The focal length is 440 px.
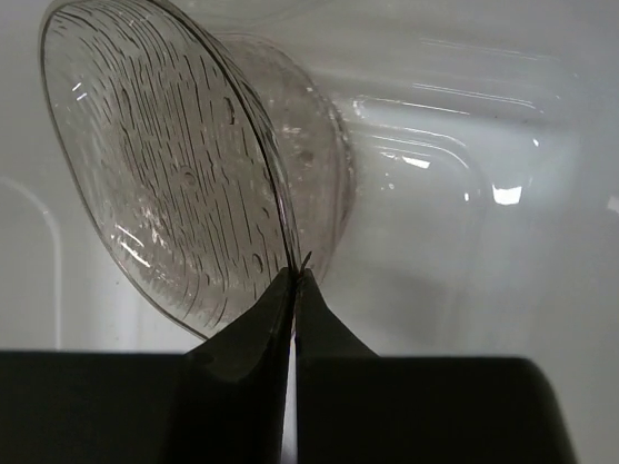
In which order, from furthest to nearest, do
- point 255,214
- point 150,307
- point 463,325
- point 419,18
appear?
1. point 150,307
2. point 463,325
3. point 419,18
4. point 255,214

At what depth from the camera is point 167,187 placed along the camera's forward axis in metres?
0.182

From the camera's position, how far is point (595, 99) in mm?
182

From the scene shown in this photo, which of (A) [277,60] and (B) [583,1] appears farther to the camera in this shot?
(A) [277,60]

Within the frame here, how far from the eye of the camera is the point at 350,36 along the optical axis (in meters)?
0.212

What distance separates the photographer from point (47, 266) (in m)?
0.328

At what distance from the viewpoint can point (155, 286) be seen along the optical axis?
19.8cm

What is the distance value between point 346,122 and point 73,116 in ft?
0.411

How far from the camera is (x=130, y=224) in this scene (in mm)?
195

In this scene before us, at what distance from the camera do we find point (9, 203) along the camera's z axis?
330 millimetres

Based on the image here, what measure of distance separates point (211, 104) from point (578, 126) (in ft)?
0.511

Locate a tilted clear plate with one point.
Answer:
(160, 158)

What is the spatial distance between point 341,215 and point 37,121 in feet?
0.754

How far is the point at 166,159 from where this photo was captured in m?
0.179

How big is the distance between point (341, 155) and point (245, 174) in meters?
0.069

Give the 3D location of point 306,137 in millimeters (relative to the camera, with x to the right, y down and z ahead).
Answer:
(-2, -49, 225)

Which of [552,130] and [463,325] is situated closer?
[552,130]

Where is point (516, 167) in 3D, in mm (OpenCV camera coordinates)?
(95, -30, 197)
